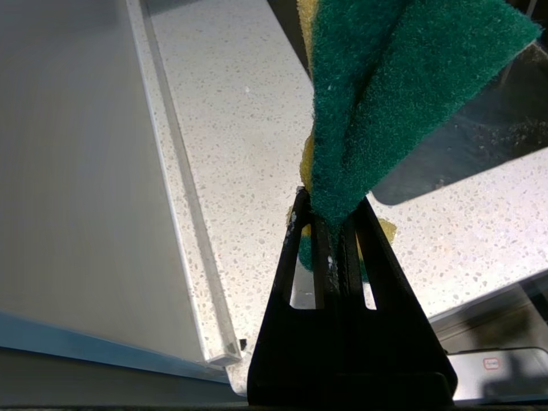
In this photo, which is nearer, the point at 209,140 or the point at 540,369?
the point at 209,140

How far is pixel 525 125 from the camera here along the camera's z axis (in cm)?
61.6

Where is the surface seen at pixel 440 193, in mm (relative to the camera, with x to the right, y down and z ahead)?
(157, -12, 340)

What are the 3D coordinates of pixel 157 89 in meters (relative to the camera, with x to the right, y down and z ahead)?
(-0.121, -0.121, 0.397)

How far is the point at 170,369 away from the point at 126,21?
37.5 centimetres

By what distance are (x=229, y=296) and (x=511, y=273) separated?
0.785 ft

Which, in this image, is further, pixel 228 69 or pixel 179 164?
pixel 228 69

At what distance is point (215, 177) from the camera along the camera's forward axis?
39.1 centimetres

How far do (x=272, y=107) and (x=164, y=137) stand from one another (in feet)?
0.419

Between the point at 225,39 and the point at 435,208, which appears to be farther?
the point at 225,39

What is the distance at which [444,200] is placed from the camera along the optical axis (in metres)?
0.335

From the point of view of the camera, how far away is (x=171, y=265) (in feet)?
0.890

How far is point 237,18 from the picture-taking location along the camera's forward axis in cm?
50.2

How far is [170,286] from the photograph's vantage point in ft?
0.831

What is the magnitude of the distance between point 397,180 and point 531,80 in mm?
340

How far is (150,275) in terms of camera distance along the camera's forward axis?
0.226 meters

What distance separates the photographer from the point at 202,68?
0.464 meters

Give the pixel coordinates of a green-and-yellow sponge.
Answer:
(387, 86)
